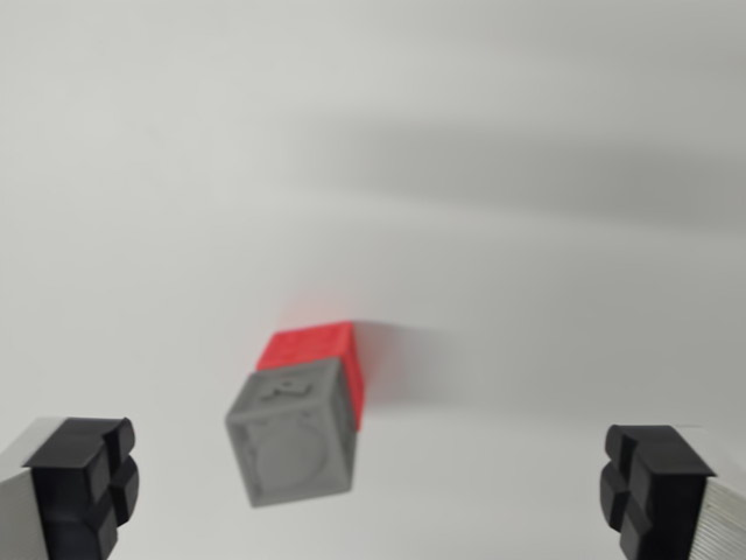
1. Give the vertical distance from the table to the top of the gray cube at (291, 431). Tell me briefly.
It reaches 10.8 centimeters.
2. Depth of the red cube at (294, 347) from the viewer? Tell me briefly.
About 36.7 centimeters.
